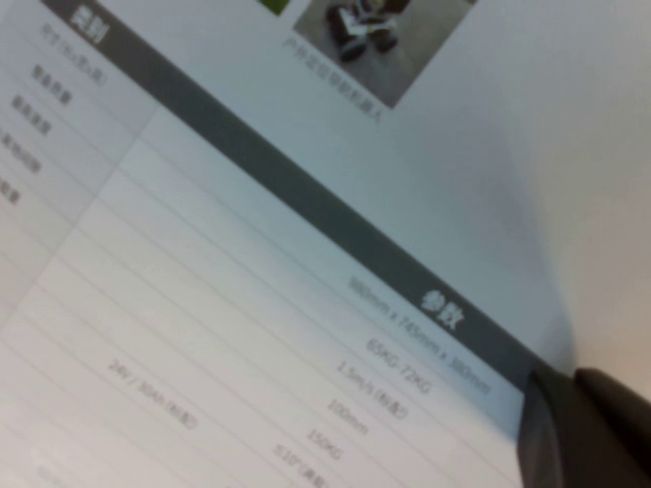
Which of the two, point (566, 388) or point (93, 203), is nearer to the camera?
point (566, 388)

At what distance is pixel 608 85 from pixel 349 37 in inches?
2.04

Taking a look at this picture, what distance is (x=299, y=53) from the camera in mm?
124

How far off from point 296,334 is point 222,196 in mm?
33

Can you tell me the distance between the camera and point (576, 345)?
127mm

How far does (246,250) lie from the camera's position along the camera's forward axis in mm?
128

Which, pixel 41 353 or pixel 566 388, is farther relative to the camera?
pixel 41 353

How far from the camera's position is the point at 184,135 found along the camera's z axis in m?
0.128

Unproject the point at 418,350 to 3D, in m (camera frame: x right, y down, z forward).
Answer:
(0.020, 0.020, 0.129)

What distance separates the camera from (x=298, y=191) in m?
0.126

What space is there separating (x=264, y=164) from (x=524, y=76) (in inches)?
2.15

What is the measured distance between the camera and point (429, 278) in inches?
4.98

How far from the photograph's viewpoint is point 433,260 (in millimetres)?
126

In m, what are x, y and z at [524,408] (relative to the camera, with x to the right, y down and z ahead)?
(0.038, 0.029, 0.118)

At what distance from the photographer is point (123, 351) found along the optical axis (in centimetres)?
13.4

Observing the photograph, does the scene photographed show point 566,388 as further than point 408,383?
No

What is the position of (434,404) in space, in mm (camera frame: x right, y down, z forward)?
(23, 31, 131)

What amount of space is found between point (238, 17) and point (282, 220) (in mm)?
42

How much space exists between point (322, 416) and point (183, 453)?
3.2cm

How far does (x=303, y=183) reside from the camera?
12.5cm

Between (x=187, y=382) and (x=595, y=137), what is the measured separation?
98 mm
